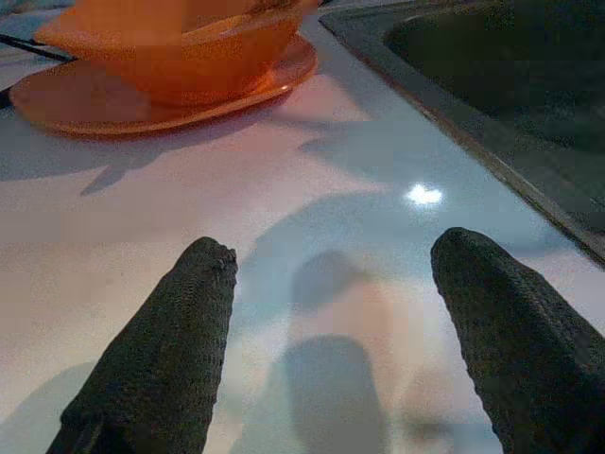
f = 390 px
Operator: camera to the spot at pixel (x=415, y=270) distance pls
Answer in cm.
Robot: 14.2 cm
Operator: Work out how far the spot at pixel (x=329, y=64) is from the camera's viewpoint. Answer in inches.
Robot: 12.1 in
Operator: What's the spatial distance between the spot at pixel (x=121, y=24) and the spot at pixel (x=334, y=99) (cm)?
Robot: 17.2 cm
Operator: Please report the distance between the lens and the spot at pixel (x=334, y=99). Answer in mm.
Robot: 256 mm
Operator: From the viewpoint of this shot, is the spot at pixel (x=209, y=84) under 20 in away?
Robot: yes
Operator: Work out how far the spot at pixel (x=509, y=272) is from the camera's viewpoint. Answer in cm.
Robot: 7.5 cm
